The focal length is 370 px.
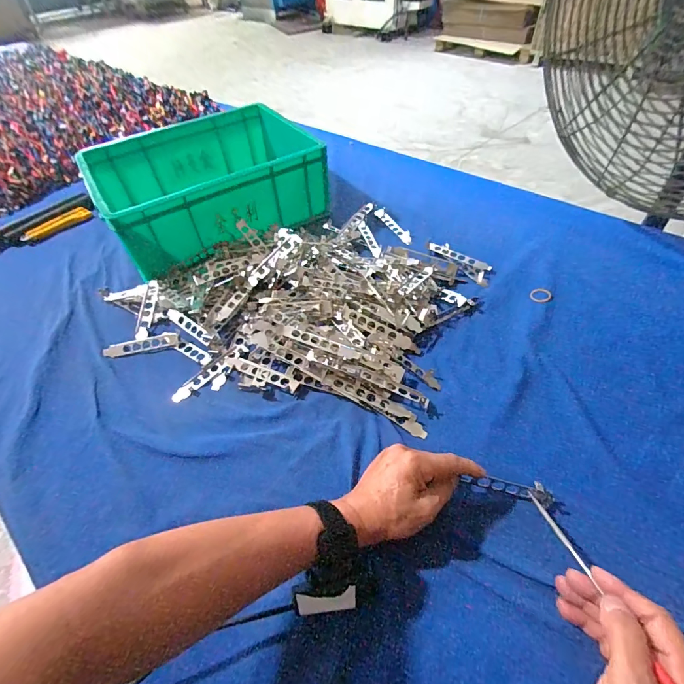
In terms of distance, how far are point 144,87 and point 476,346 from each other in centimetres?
156.8

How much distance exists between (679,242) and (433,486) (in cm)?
66.8

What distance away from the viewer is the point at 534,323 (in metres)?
0.569

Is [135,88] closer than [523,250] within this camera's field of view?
No

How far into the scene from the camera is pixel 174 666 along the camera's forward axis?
12.76 inches

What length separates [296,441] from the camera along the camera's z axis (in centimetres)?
46.8

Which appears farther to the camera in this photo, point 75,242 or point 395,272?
point 75,242

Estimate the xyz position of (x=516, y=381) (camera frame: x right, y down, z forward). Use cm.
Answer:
(23.3, 5.3, 49.9)

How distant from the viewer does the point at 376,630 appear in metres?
0.352

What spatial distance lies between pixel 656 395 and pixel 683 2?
19.06 inches

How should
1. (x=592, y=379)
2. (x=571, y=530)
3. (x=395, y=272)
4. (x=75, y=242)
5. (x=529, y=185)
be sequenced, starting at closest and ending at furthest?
(x=571, y=530) → (x=592, y=379) → (x=395, y=272) → (x=75, y=242) → (x=529, y=185)

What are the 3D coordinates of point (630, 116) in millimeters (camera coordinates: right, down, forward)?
(435, -339, 564)

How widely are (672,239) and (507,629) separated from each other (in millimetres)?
716

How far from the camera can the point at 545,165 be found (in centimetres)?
241.9

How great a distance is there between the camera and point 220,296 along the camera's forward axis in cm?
62.2

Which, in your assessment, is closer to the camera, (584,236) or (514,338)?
(514,338)

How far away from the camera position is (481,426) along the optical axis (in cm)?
46.5

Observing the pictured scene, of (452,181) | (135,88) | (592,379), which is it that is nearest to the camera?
(592,379)

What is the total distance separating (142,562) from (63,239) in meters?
0.833

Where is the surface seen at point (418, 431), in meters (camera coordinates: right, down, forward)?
(0.095, 0.111, 0.465)

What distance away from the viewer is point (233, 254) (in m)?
0.648

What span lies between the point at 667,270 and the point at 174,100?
58.17 inches

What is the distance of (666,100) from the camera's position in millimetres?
514
